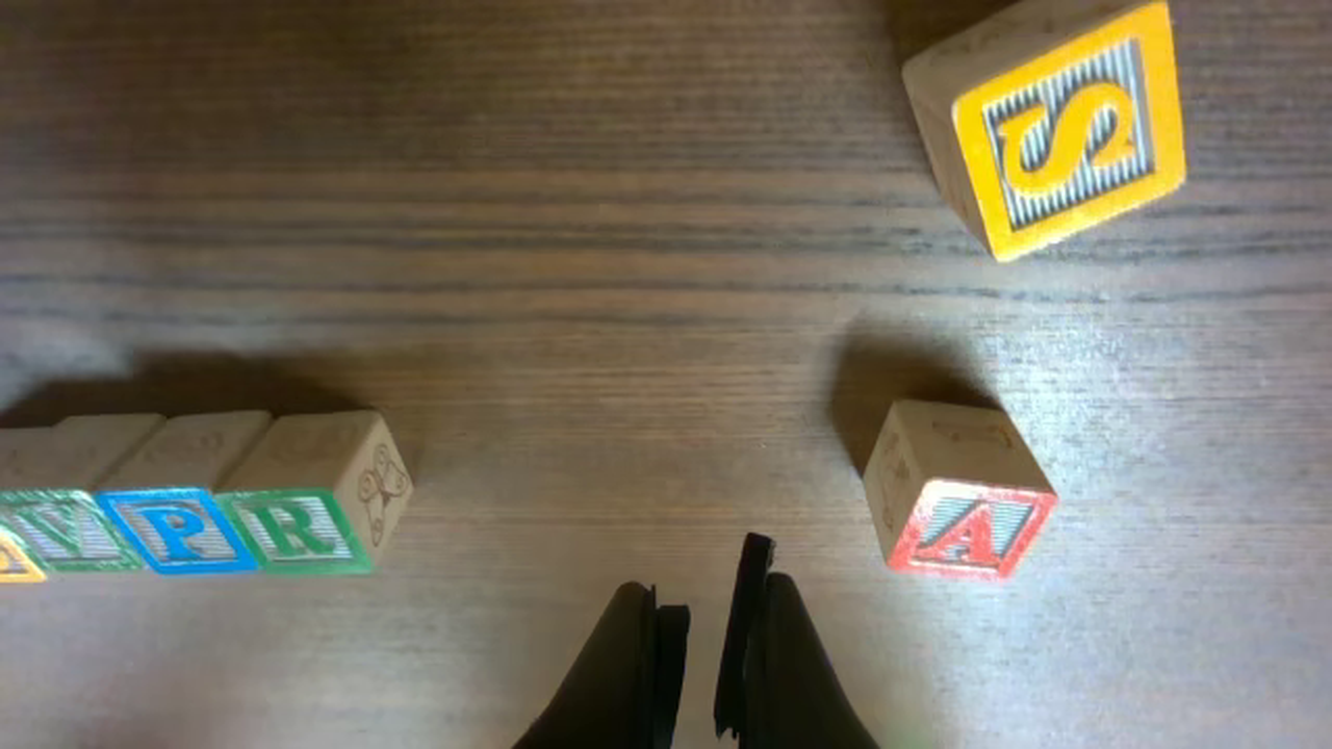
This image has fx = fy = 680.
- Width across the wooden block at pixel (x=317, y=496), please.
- 1.8 inches
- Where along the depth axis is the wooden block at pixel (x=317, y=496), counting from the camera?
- 6.2 inches
